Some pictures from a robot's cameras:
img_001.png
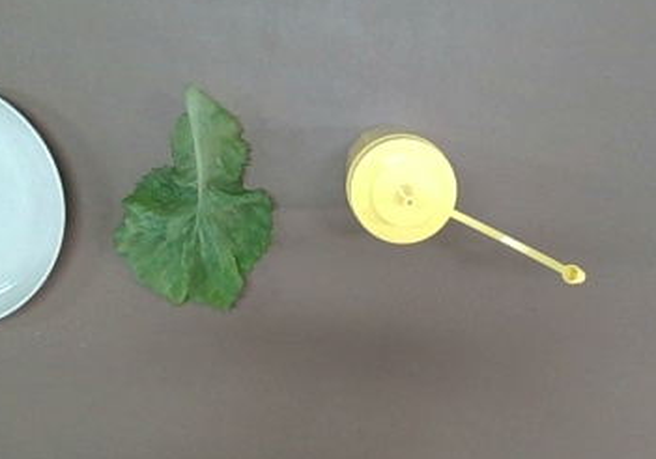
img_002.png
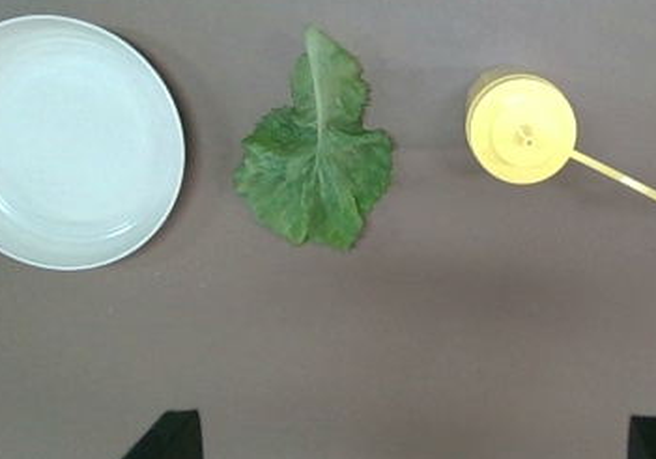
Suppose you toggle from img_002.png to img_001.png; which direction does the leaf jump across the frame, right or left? left
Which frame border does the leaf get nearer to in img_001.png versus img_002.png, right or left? left
